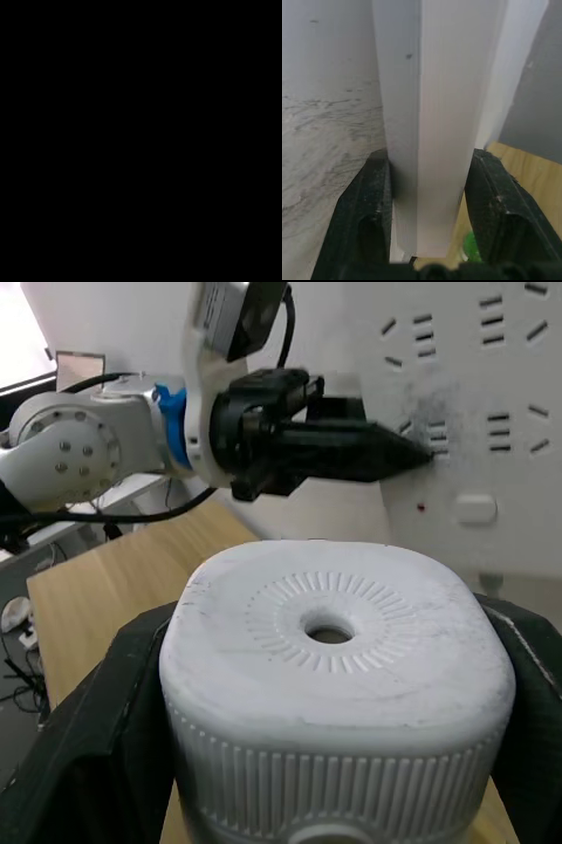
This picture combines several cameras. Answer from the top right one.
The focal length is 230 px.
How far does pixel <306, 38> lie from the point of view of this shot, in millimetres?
The camera sees pixel <306, 38> at a depth of 74 millimetres.
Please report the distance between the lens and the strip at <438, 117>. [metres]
In this image, the depth of the strip at <438, 117> is roughly 0.066 metres.
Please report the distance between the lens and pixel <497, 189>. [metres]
The camera is separated from pixel <497, 189> by 0.068 metres.
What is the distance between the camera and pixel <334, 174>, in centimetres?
The z-distance from the camera to pixel <334, 174> is 11.0 centimetres.
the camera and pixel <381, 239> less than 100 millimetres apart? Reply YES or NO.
YES
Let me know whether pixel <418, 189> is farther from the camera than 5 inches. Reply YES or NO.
NO
